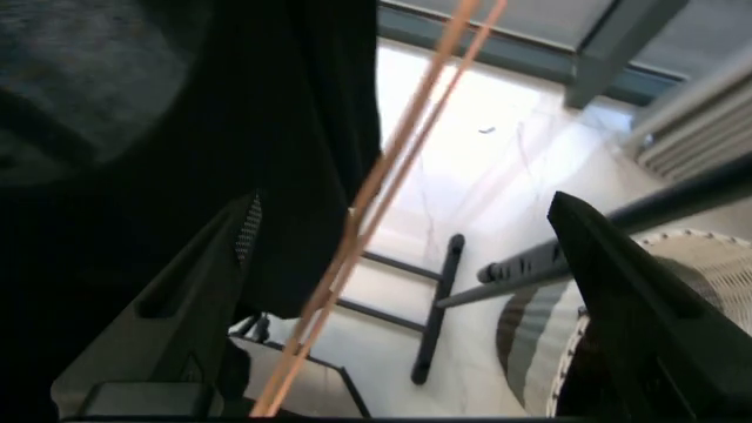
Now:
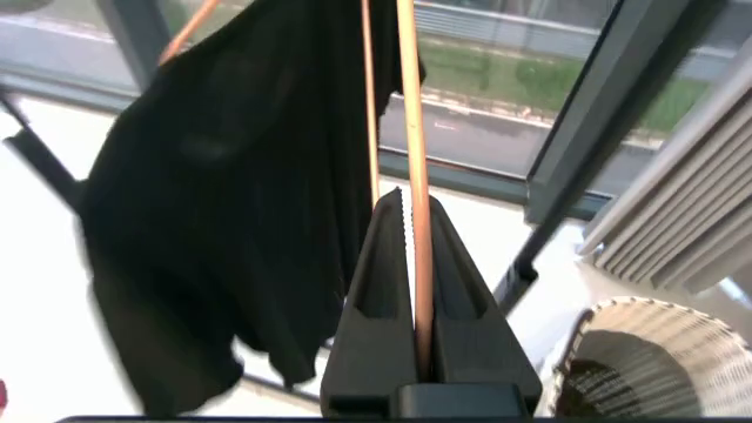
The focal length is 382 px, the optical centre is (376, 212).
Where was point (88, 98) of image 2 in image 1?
out of view
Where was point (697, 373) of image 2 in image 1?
[732, 302]
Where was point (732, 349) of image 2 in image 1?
out of view
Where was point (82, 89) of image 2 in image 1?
out of view
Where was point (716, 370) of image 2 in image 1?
out of view
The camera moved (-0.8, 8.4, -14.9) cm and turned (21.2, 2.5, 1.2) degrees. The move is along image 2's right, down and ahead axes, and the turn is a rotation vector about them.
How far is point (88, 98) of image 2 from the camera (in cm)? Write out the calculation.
In image 1: out of view, so can't triangulate
Depth ≈ 155.9 cm
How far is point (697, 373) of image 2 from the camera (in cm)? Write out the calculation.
In image 1: (732, 302)
Lens distortion: small
With the camera's turn undone = (732, 302) rotated by (-21.2, -2.5, -1.2) degrees = (762, 457)
Parallax in y = 457 − 373 = 84 px
Pixels from centre = 457 − 212 = 245 px
Depth = (focal length × move down − pixels from centre × move ahead) / parallax = (382 × 8.4 − 245 × (-14.9)) / 84 = (3208.8 − (-3650.5)) / 84 = 6859.3 / 84 = 81.7 cm
